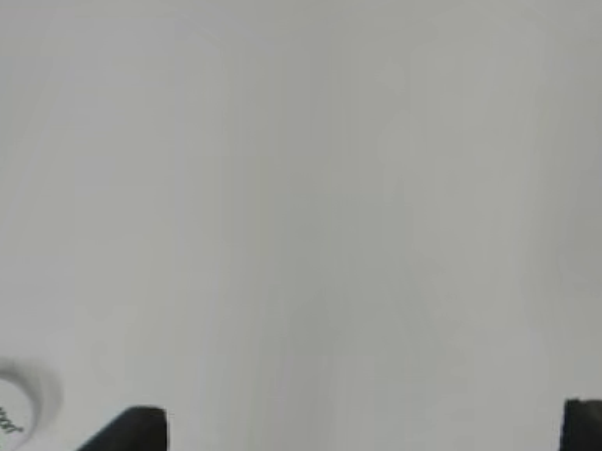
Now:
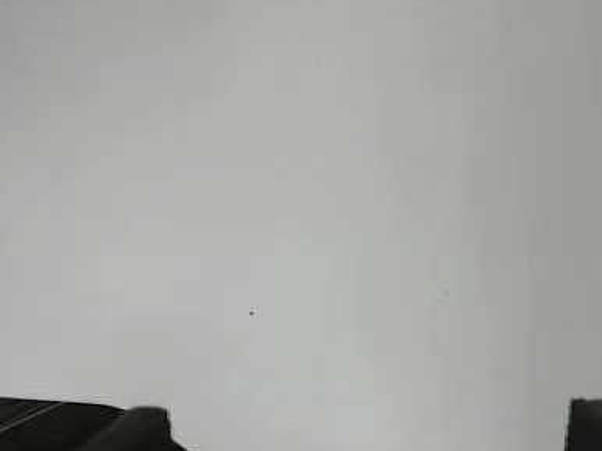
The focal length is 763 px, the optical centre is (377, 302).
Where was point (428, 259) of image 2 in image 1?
out of view
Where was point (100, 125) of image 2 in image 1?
out of view
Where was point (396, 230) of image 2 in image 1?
out of view
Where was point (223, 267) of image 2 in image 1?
out of view
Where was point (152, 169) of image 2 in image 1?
out of view
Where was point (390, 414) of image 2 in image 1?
out of view
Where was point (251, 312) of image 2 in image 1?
out of view
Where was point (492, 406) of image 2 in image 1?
out of view
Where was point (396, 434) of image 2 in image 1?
out of view
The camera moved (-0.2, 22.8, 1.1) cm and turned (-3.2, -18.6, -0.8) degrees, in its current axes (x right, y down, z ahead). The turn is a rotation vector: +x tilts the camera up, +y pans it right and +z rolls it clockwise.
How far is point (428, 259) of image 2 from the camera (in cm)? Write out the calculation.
In image 1: out of view, so can't triangulate
Depth ≈ 31.4 cm
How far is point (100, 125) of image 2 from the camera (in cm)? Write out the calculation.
In image 1: out of view, so can't triangulate
Depth ≈ 32.0 cm
